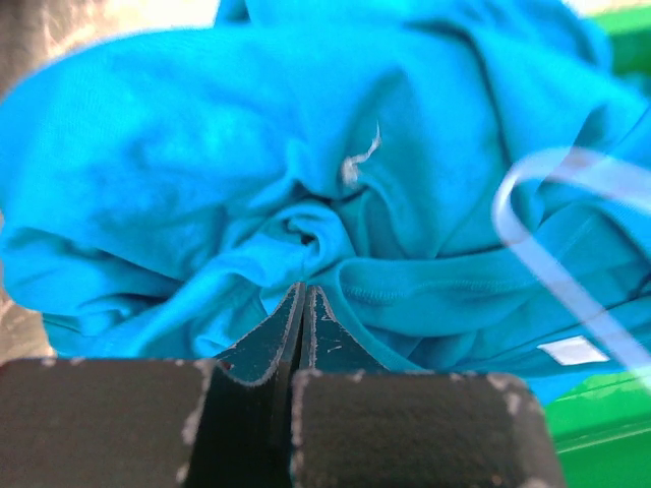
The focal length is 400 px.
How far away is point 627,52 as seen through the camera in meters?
0.205

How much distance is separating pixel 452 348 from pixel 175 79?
0.185m

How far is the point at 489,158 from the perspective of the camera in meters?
0.160

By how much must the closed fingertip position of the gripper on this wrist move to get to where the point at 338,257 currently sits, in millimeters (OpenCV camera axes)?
(12, -13, 25)

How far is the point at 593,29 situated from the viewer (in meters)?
0.173

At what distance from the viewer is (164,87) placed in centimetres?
14.0

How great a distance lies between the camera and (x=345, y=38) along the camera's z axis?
13.5cm

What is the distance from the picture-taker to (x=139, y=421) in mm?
31

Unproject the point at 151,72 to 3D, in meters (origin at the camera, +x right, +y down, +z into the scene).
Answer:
(-0.060, -0.061, 0.138)

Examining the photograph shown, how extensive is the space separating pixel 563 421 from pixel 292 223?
0.681 feet

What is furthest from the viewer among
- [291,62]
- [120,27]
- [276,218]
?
[120,27]

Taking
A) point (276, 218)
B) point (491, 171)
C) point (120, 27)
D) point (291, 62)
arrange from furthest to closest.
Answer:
point (120, 27)
point (276, 218)
point (491, 171)
point (291, 62)

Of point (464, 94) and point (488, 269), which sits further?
point (488, 269)

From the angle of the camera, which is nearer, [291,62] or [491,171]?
[291,62]

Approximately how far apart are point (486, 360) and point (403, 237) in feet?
0.331

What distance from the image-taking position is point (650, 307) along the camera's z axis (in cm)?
22.2

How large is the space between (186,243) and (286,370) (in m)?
0.128

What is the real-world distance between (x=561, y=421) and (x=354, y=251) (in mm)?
175

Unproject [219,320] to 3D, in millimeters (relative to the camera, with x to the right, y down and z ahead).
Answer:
(-46, 32, 173)

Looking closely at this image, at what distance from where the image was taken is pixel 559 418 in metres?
0.240

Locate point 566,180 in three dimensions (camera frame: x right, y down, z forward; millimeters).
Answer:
(118, -32, 193)

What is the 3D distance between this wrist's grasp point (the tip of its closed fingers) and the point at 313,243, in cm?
2.8

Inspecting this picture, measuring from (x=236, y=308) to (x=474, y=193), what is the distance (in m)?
0.115

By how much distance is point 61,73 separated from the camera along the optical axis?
0.137 meters

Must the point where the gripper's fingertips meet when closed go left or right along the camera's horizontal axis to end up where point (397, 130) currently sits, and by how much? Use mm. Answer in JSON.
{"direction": "right", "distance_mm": 34}

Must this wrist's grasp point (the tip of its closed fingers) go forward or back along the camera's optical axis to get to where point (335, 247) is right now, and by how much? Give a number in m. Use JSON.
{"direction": "forward", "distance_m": 0.022}

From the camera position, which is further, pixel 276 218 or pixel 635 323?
pixel 635 323
